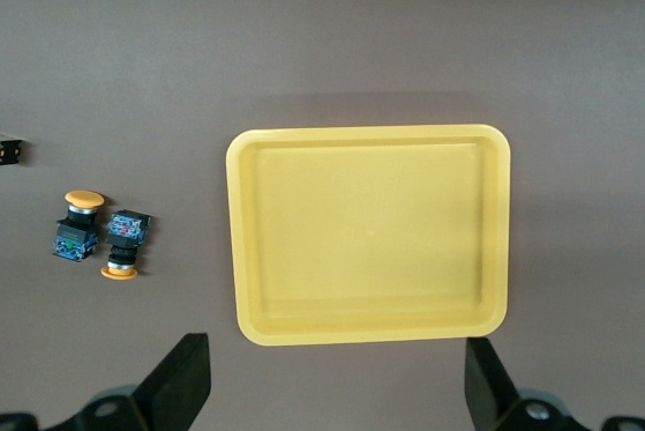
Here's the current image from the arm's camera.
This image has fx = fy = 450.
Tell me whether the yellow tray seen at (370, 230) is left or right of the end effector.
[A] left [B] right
[B] right

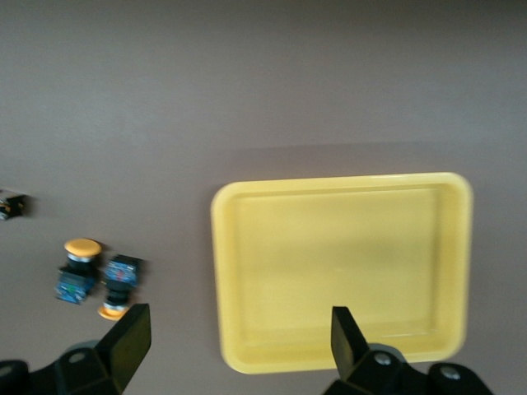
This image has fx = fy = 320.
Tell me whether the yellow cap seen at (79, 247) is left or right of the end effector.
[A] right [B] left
[B] left

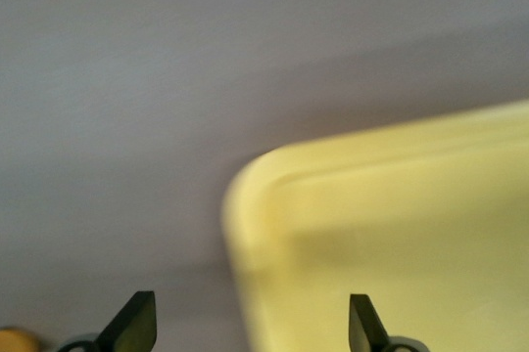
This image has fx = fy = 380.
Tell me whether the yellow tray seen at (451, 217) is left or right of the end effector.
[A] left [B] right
[B] right

